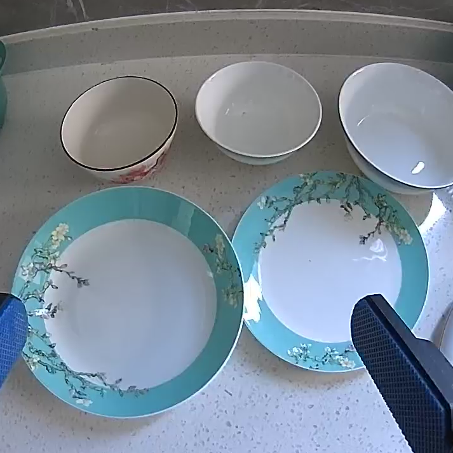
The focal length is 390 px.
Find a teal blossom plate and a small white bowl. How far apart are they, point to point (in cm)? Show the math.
Teal blossom plate: at (319, 241), depth ≈ 32.3 cm
Small white bowl: at (256, 110), depth ≈ 38.2 cm
Offset in the image plane ≈ 13.4 cm
Depth offset = 38.2 - 32.3 = 5.9 cm
Distance = √(offset in the image plane² + depth offset²) = √(13.4² + 5.9²) = 14.6 cm
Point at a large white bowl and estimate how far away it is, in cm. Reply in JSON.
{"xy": [408, 124], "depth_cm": 37.2}
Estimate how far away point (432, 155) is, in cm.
35.2
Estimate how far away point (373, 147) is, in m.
0.361
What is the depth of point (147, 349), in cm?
29.1
